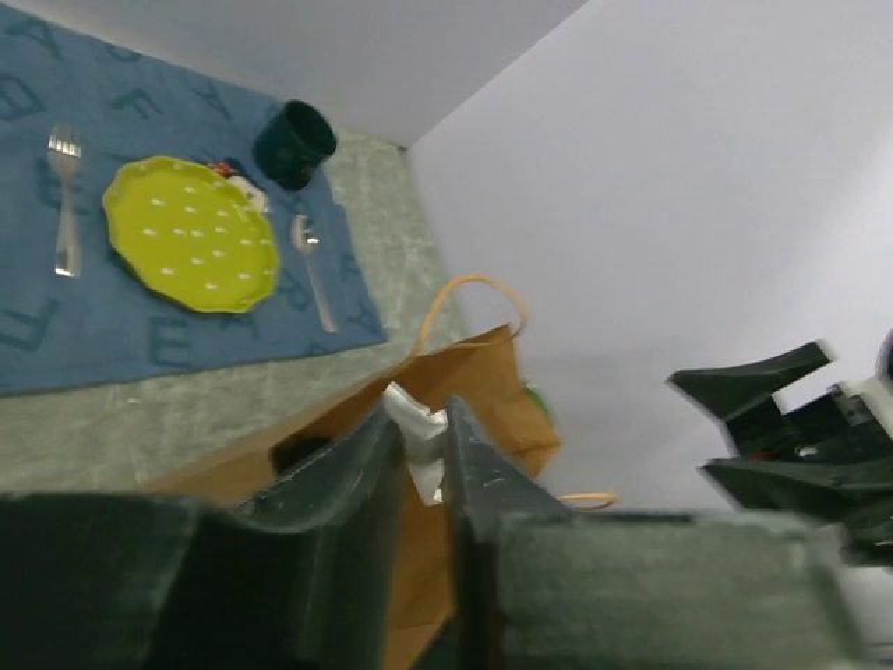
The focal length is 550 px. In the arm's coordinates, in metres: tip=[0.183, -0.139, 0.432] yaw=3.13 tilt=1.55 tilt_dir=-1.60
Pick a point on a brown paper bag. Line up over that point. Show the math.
Brown paper bag: pixel (476, 369)
Going straight down, the gripper lands: left of the image
Gap right in the image ≈ 0.197 m
Gap up in the image ≈ 0.181 m
Image right, in the arm's axes = (cos(yaw), sin(yaw)) = (cos(3.13), sin(3.13)) = (-1.000, 0.012)
Image up, in the arm's axes = (-sin(yaw), cos(yaw)) = (-0.012, -1.000)
Move = gap right · image right + gap up · image up = 0.197 · (-1.000, 0.012) + 0.181 · (-0.012, -1.000) = (-0.199, -0.179) m
Goal = tip + move = (0.183, -0.139) + (-0.199, -0.179) = (-0.016, -0.318) m
Length of the move = √((-0.199)² + (-0.179)²) = 0.268 m
Lined up to begin with (within 0.02 m)? 0.268 ≥ 0.02, so no
